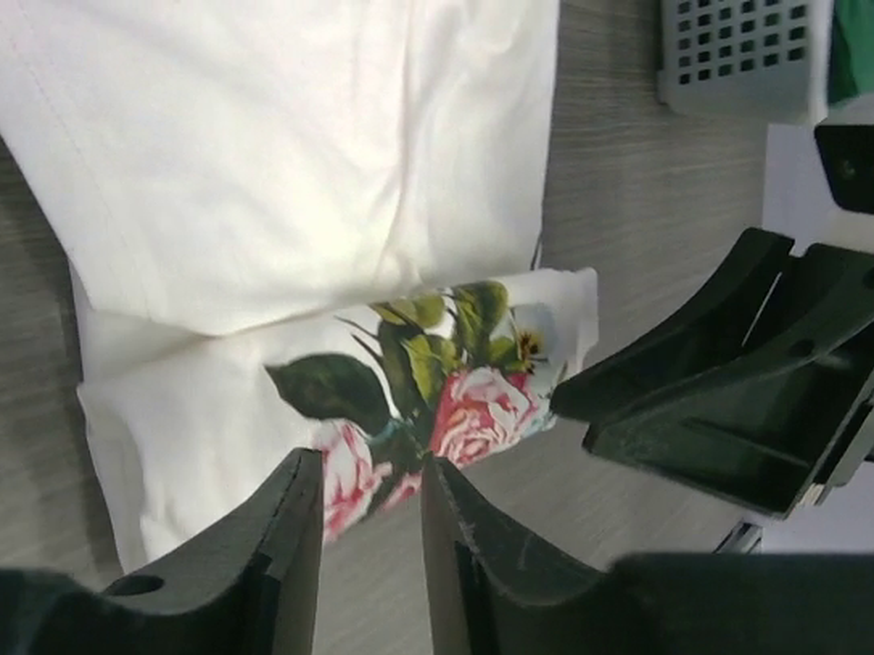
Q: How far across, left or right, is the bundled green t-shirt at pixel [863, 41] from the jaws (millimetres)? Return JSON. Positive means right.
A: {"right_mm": 272}
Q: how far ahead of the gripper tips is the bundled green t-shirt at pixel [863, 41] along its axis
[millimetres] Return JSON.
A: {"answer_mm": 288}
